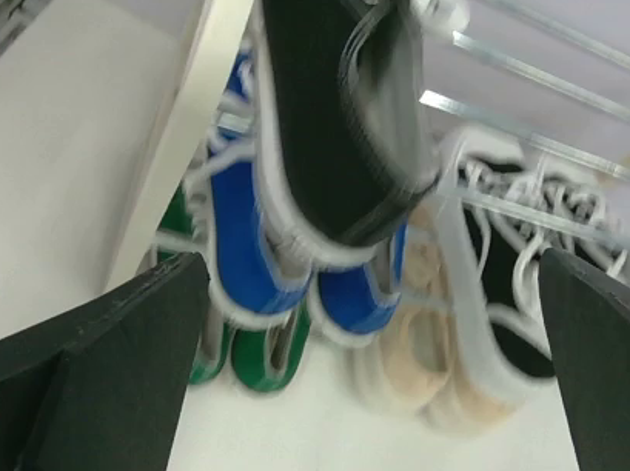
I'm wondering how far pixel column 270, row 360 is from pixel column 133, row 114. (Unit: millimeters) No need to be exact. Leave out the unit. 316
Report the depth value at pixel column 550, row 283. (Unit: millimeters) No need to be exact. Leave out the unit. 138
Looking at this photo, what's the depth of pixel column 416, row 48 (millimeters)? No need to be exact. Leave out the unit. 250
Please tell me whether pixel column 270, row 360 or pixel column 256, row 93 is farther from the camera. pixel column 270, row 360
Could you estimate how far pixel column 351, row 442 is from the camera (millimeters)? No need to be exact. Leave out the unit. 624
